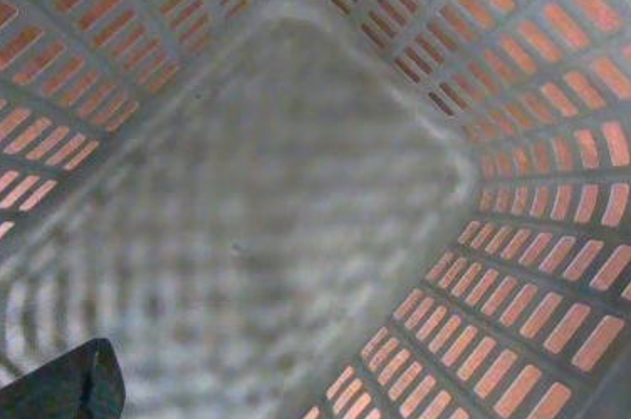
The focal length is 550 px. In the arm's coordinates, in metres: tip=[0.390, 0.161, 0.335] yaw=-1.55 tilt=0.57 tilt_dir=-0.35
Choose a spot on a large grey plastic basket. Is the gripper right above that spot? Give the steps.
Large grey plastic basket: at (366, 136)
Going straight down, the gripper lands at: (295, 249)
Error right in the picture: about 0.053 m
Error up in the picture: about 0.086 m
Picture right, in the arm's axes = (cos(yaw), sin(yaw)) = (cos(-1.55), sin(-1.55)) = (0.021, -1.000)
Picture up, in the arm's axes = (-sin(yaw), cos(yaw)) = (1.000, 0.021)
Move = error right * picture right + error up * picture up = 0.053 * (0.021, -1.000) + 0.086 * (1.000, 0.021) = (0.087, -0.051) m
Goal = tip + move = (0.390, 0.161) + (0.087, -0.051) = (0.477, 0.110) m
Distance to move = sqrt(0.087^2 + (-0.051)^2) = 0.101 m
Lined up (within 0.02 m)? 0.101 >= 0.02, so no
